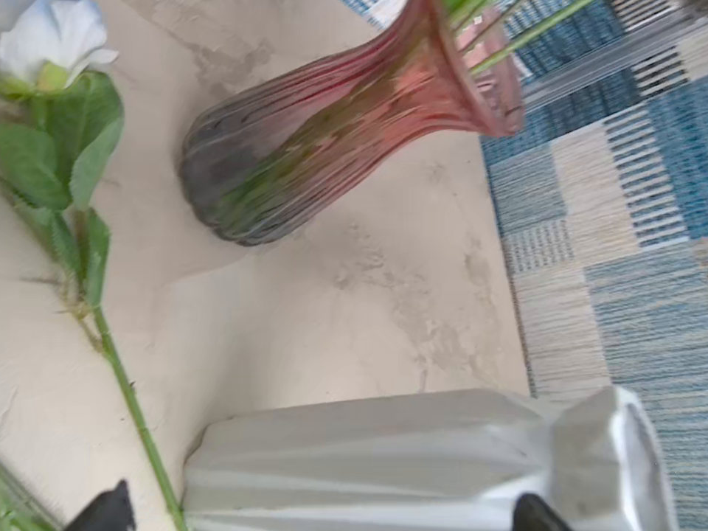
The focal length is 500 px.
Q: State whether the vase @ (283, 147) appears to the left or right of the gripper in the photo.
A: left
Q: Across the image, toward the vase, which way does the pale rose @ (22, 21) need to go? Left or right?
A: right
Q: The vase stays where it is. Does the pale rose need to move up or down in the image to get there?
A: down
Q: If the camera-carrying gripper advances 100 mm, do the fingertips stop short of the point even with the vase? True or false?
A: true
